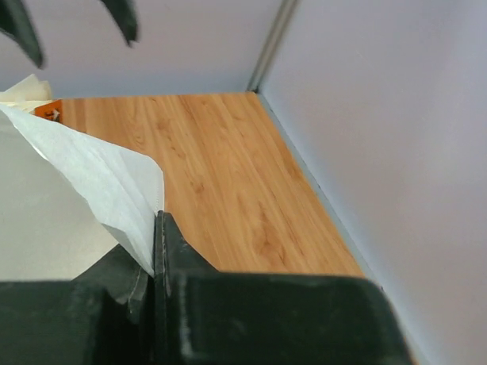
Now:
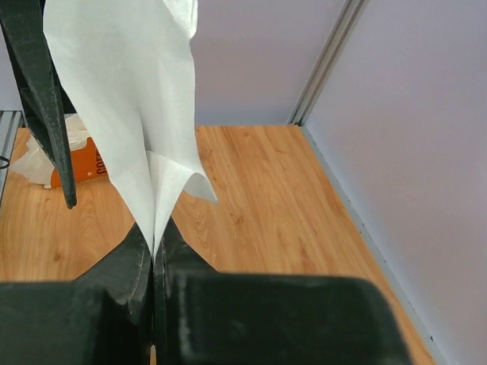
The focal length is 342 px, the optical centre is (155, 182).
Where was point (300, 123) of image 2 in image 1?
[256, 90]
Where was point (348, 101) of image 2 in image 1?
[302, 65]
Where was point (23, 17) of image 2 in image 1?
moved
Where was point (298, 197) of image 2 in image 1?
[257, 163]
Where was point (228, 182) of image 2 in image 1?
[187, 150]
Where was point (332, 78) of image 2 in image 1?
[287, 43]
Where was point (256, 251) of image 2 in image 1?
[217, 218]
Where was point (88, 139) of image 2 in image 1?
[36, 109]
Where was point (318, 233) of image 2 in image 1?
[277, 197]
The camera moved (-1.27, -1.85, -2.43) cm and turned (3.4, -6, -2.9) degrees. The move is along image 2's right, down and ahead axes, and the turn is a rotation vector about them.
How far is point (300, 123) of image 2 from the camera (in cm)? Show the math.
In image 1: (256, 90)
Lens distortion: small
Corrected for the turn = (256, 90) rotated by (-3.4, 6, 2.9) degrees = (299, 115)
Parallax in y = 115 - 123 = -8 px, too small to triangulate
Depth by eye ≈ 92.2 cm
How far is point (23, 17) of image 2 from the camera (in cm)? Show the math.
In image 1: it moved, so can't triangulate
Depth by eye ≈ 15.6 cm
